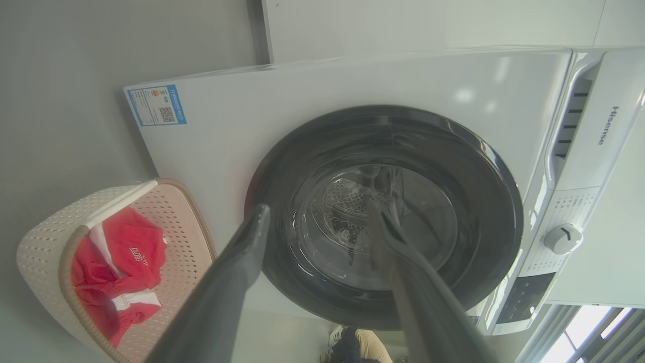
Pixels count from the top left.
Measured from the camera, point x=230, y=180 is 0.487m away.
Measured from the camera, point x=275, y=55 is 0.970m away.
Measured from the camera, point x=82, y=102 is 0.395m away.
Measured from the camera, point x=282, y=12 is 0.895m away.
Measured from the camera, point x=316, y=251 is 0.500m away.
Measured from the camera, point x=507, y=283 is 0.476m away.
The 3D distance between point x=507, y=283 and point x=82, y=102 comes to 0.843m.
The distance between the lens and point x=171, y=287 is 0.518m.
